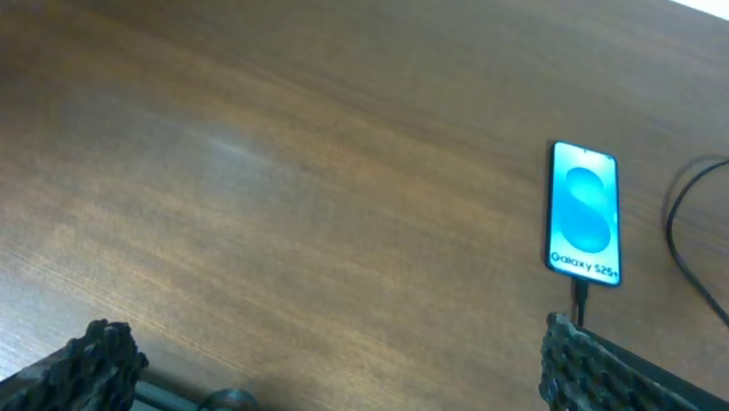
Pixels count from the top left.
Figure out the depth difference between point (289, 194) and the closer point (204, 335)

67 millimeters

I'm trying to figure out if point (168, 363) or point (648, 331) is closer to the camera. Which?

Point (168, 363)

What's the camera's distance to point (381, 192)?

444 millimeters

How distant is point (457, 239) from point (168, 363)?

284 millimeters

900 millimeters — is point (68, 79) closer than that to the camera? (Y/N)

Y

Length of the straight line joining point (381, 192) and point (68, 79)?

351 millimeters

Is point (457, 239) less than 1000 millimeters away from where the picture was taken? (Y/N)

Y

